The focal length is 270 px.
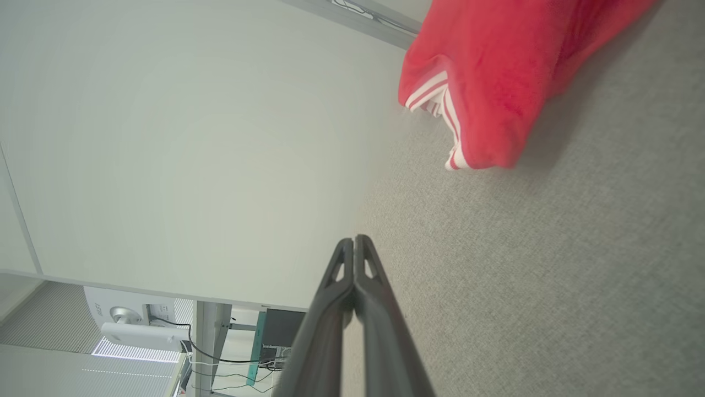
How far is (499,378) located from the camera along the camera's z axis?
163 mm

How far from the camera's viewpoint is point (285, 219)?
827 mm

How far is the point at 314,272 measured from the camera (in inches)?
36.71

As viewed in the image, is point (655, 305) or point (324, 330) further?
point (655, 305)

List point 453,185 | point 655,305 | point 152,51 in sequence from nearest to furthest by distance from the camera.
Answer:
1. point 655,305
2. point 453,185
3. point 152,51

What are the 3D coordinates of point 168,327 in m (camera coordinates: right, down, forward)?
(-0.814, 0.472, 1.185)

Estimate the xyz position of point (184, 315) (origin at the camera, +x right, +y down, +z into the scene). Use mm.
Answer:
(-720, 403, 1154)

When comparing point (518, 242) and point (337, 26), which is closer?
point (518, 242)

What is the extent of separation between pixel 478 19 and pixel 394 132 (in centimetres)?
23.9

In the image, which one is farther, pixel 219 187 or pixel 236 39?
pixel 219 187

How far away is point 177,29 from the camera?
1.874 feet

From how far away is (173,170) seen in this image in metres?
0.709

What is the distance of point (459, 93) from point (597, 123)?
2.97 inches

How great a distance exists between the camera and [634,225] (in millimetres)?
116

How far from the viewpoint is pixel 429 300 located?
0.231 meters

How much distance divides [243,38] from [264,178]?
334 millimetres

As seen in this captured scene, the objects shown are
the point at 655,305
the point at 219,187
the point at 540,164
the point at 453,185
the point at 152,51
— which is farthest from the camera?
the point at 219,187

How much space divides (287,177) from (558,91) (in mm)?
693

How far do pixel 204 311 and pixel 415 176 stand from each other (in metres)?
1.056

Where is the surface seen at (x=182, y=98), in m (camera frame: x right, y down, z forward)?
(-0.406, -0.292, 0.638)

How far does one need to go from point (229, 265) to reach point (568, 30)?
921 millimetres

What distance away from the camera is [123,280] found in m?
0.826

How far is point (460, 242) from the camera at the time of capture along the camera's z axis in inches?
8.23
